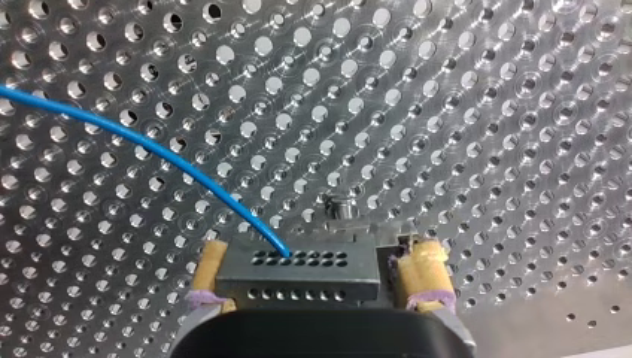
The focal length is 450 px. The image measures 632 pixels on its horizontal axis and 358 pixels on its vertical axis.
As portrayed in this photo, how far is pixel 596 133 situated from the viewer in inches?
9.83

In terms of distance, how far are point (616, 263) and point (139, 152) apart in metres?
0.300

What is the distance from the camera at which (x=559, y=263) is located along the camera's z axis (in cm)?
28.8

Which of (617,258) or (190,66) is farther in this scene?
(617,258)

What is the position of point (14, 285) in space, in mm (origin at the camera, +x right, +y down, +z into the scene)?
(-193, 60, 285)

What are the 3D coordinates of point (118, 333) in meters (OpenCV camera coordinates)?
(-0.135, 0.096, 0.305)

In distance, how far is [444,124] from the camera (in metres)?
0.244

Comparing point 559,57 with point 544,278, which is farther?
point 544,278

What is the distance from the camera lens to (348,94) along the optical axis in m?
0.235

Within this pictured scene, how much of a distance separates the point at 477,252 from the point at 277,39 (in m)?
0.175

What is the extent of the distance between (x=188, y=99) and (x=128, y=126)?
0.036m

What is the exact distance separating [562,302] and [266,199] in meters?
0.209

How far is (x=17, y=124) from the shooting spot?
236 mm

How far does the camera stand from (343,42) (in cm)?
22.4

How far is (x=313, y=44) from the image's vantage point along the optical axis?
0.735 ft

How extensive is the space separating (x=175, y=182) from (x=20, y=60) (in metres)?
0.095

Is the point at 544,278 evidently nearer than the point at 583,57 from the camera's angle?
No

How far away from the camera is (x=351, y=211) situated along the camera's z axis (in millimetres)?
251

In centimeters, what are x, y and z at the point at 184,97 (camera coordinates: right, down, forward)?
(-7.0, -4.9, 23.4)

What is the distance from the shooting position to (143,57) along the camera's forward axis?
0.736 ft

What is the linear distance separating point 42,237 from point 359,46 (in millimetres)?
217
